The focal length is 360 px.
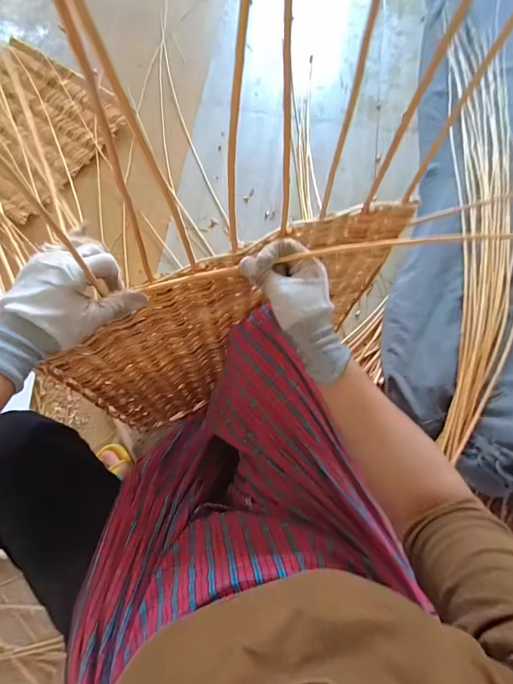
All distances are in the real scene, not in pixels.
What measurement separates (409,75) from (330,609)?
151.8cm

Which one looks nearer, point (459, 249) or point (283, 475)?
point (283, 475)

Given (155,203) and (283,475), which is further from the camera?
(155,203)

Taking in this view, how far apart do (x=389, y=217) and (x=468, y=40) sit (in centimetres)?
124.5

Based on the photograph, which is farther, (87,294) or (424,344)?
(424,344)

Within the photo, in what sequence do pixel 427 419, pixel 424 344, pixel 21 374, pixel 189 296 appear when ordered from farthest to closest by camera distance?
pixel 424 344 → pixel 427 419 → pixel 189 296 → pixel 21 374

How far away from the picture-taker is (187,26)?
122.5 cm

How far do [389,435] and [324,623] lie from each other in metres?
0.20

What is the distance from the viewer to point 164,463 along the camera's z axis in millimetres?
613

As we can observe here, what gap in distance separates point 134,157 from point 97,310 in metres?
0.91

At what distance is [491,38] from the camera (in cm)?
120.4

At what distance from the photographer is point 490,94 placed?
1094 millimetres

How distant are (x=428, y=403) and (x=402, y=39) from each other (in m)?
1.25

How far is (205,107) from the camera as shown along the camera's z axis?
3.756 ft

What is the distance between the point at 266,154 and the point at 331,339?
2.975 feet

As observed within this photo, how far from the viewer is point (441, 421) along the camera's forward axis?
0.78m

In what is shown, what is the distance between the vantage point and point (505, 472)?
71.5cm

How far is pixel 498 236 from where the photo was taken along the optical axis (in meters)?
0.93

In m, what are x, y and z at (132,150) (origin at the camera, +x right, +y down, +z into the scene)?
(-0.385, -0.588, 1.077)

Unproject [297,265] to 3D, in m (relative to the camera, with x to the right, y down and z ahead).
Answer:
(0.045, -0.088, 0.423)

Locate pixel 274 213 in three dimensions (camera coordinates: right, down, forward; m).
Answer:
(0.049, -0.379, 1.068)

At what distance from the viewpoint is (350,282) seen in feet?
2.13

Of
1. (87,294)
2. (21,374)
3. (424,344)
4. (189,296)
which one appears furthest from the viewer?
(424,344)
